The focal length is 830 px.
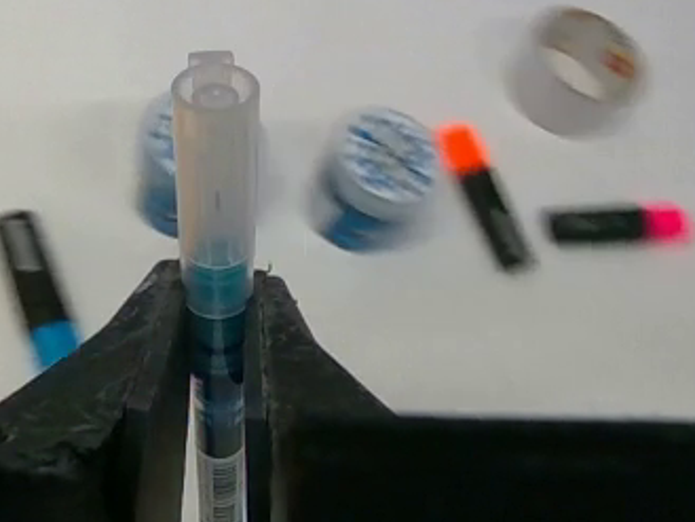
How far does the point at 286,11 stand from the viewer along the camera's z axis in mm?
580

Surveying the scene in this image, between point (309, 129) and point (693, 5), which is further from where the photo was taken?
point (693, 5)

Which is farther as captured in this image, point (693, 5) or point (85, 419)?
point (693, 5)

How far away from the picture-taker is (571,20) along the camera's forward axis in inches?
24.03

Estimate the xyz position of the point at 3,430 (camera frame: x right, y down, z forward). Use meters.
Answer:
(-0.032, 0.016, 0.074)

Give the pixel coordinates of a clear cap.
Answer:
[212,180]

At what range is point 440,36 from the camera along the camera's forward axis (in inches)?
24.20

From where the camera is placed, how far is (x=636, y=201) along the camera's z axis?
0.61 m

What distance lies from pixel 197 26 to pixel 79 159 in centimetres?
13.3

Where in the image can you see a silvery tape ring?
(577, 68)

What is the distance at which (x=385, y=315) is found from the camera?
515 millimetres

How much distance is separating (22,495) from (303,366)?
54 mm

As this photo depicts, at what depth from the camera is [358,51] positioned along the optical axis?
58.5cm

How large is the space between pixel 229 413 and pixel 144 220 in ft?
1.18

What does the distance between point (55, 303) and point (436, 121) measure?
28.9cm

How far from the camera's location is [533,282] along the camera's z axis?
557 mm

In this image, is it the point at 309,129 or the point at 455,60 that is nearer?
the point at 309,129

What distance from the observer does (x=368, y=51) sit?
23.16 inches

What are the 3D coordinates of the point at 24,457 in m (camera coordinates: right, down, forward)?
(-0.026, 0.016, 0.065)
